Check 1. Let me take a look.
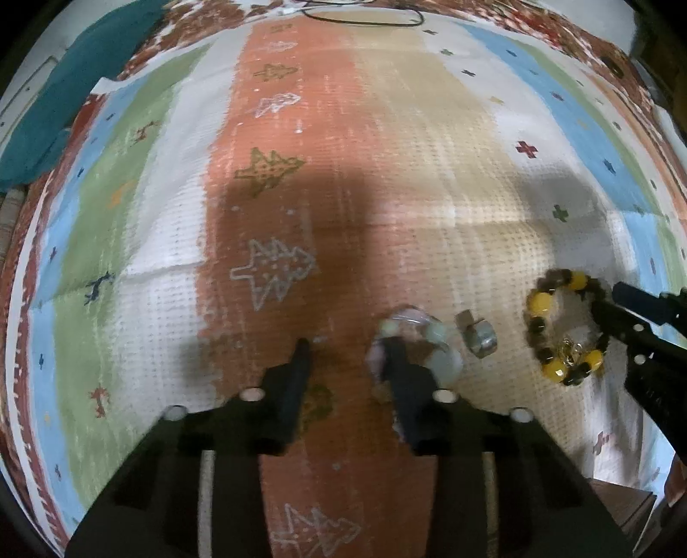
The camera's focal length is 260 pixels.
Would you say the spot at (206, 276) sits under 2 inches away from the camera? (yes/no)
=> No.
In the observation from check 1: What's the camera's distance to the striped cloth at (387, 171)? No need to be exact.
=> 6 inches.
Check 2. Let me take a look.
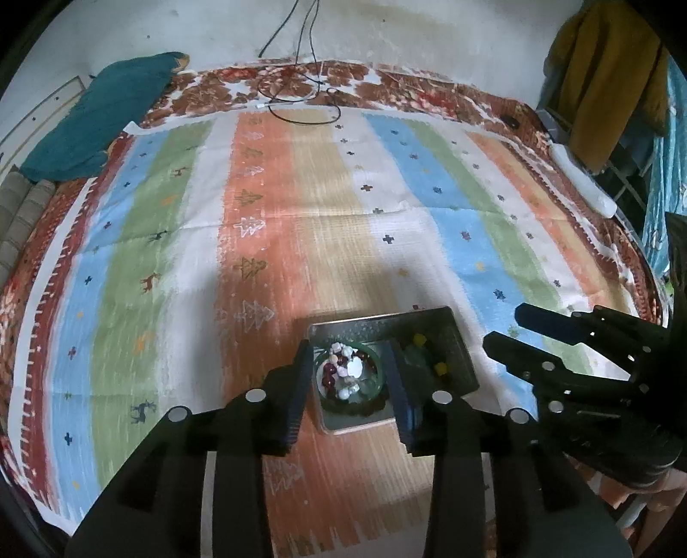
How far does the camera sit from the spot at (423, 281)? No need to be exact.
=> 13 inches.
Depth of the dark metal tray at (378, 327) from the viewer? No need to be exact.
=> 10 inches.
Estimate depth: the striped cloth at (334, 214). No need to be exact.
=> 15 inches.
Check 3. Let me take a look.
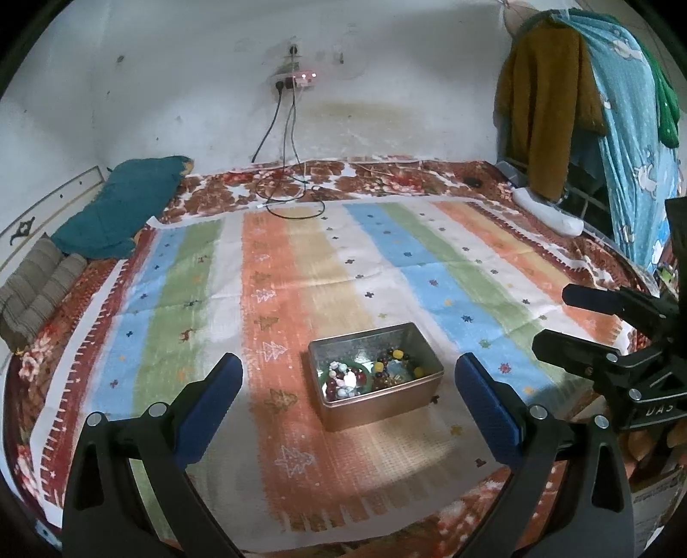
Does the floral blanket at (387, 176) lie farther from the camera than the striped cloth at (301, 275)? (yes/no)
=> Yes.
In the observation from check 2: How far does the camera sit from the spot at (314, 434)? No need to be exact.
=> 9 inches.
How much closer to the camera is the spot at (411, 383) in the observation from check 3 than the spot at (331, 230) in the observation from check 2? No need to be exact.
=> 4 inches.
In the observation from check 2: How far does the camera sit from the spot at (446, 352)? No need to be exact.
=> 10 inches.
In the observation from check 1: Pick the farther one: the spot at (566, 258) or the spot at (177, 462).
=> The spot at (566, 258).
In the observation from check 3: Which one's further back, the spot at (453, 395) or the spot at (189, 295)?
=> The spot at (189, 295).
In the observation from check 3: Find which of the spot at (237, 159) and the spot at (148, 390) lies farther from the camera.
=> The spot at (237, 159).
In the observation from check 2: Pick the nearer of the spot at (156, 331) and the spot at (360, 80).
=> The spot at (156, 331).
